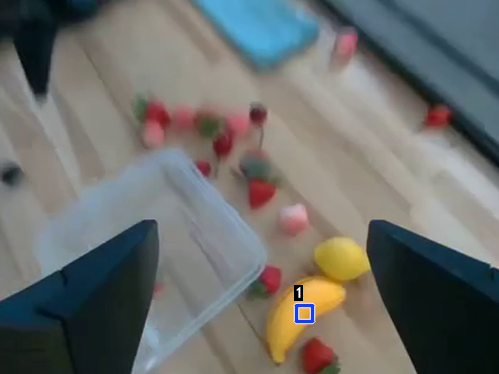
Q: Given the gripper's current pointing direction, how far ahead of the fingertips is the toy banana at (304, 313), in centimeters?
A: 20.4 cm
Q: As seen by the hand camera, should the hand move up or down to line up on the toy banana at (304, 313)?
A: down
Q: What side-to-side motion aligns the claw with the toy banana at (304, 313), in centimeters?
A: right 5.4 cm
